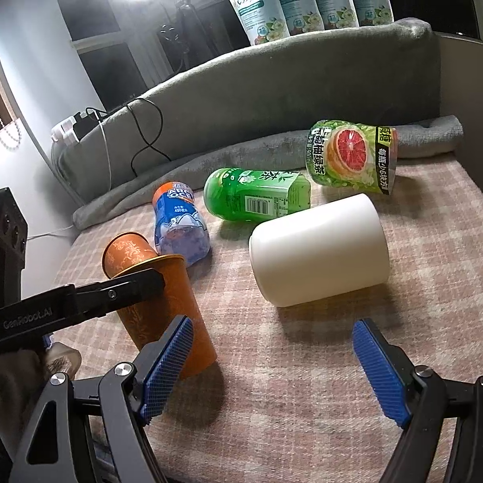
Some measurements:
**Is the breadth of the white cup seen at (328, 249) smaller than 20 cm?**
yes

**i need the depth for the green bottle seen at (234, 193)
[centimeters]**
Looks like 26 cm.

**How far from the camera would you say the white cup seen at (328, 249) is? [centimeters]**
Roughly 16 cm from the viewpoint.

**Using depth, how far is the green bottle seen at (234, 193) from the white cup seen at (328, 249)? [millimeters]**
Around 142 mm, point to point.

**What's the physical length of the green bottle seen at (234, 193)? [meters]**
It's about 0.12 m long.

